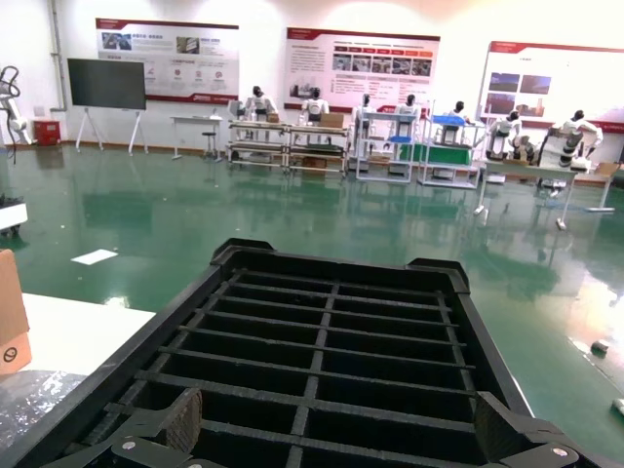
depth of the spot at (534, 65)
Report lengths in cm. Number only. 553
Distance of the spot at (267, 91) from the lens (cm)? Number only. 639
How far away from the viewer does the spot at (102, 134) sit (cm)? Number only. 671
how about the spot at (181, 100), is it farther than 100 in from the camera Yes.
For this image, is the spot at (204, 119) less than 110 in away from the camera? No.
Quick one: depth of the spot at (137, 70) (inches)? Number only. 241
